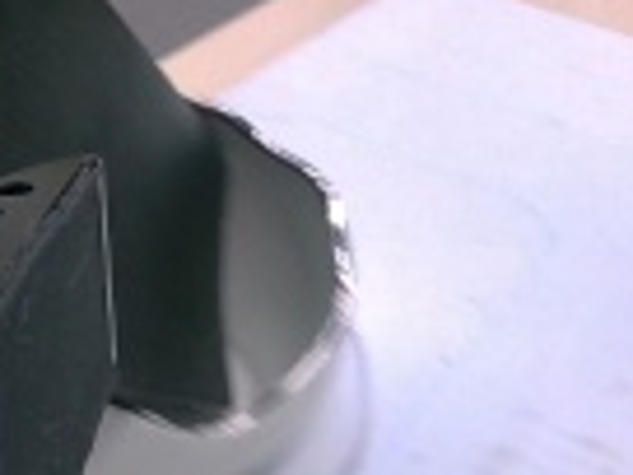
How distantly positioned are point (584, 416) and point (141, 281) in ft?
0.605

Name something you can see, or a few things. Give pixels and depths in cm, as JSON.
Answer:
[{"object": "pouch", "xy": [20, 58], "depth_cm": 21.5}]

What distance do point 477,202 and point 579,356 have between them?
104mm

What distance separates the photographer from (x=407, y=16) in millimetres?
633

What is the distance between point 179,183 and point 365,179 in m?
0.194

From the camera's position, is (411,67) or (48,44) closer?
(48,44)

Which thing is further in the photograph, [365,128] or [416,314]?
[365,128]

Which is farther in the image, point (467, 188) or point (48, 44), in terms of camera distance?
point (467, 188)

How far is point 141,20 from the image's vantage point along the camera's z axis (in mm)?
1930

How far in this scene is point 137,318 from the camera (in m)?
0.277

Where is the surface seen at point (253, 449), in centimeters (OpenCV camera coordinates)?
(-1.9, 6.3, 30.0)

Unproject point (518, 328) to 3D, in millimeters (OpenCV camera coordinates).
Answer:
(83, 37, 416)

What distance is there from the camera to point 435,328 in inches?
16.35

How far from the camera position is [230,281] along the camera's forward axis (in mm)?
360

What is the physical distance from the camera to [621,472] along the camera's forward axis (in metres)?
0.359

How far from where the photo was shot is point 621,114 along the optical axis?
1.793 ft

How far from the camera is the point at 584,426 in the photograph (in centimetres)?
37.6

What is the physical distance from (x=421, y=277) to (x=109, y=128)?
0.207m
